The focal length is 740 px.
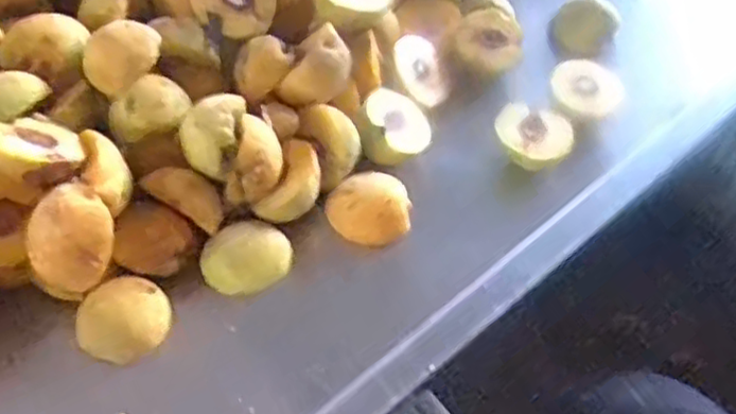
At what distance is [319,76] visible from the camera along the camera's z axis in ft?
1.754

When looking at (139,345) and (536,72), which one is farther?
(536,72)

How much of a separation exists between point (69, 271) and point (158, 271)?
66mm

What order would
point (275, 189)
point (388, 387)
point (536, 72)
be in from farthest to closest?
point (536, 72)
point (275, 189)
point (388, 387)

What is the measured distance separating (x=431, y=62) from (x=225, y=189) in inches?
8.57

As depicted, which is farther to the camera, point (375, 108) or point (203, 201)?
point (375, 108)

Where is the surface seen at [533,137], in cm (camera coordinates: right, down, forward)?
(12.7, -5.3, 56.3)

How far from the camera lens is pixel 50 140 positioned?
18.21 inches

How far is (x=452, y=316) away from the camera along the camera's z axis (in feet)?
1.428

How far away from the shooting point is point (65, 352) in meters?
0.469

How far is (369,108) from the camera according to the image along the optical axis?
56.1cm

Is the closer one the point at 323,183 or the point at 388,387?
the point at 388,387

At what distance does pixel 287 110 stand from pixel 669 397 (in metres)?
0.317

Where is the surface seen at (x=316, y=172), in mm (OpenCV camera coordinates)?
(-36, -24, 513)

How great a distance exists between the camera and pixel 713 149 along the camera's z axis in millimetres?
849

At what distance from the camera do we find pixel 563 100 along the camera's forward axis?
0.589 m

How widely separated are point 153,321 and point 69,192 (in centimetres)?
9.4

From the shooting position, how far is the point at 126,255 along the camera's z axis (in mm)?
484

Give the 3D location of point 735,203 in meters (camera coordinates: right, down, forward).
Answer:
(0.431, -0.004, 0.864)

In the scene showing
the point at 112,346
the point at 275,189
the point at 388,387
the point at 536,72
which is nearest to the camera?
the point at 388,387

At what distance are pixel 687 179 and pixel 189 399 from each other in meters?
0.693

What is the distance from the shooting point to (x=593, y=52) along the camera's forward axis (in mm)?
665

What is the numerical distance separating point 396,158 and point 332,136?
0.182ft
